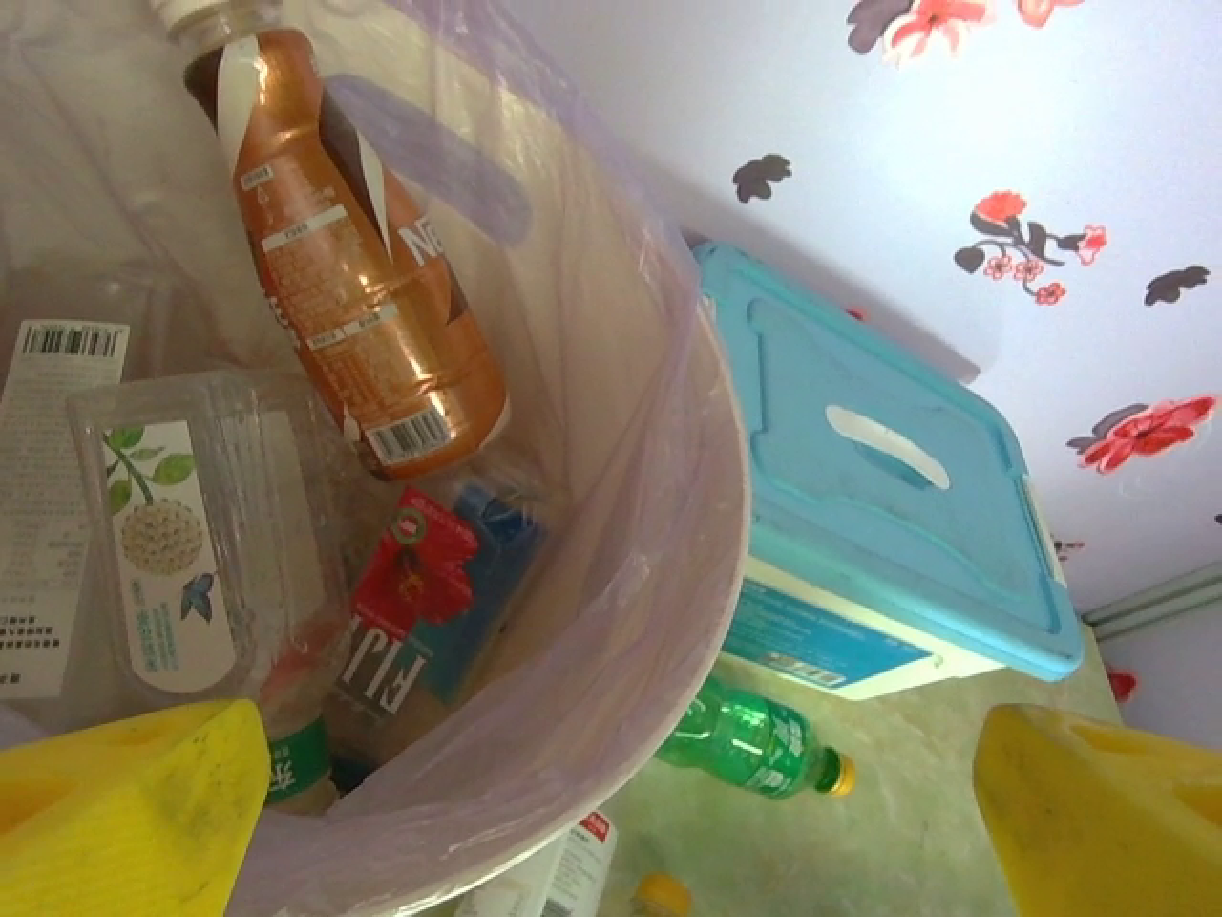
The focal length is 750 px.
Question: If detections are sorted by top-left-origin y in ascending order, which comes first, the light-blue lid or the green bottle at x=736, y=734?
Answer: the light-blue lid

Question: Going sideways from the left border of the picture to the light-blue lid, would the path cross the barcode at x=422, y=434's horizontal position?
Answer: yes

Question: Is the claim 'the barcode is nearer the camera than the green bottle at x=736, y=734' false?
Answer: no

Question: Moving straight from the camera at a steady speed, which of the light-blue lid or the barcode would be reached sooner?
Answer: the barcode

Question: Suppose you tipped the photo onto its side so its top edge faced right. Which of the barcode or the green bottle at x=736, y=734 would sit nearer the right edge?
Answer: the barcode

Question: If I exchange the positions of the barcode and the light-blue lid, which way does the barcode travel in this photo, right or left?
Answer: right

